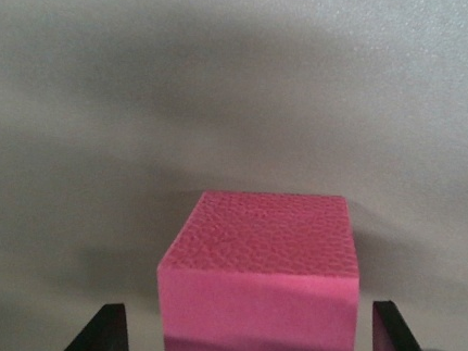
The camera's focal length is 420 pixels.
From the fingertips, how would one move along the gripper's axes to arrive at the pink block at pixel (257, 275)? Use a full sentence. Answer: Seen from the gripper's frame, the fingertips reach the pink block at pixel (257, 275) by moving 0.2 inches right, 1.3 inches up and 1.8 inches back.
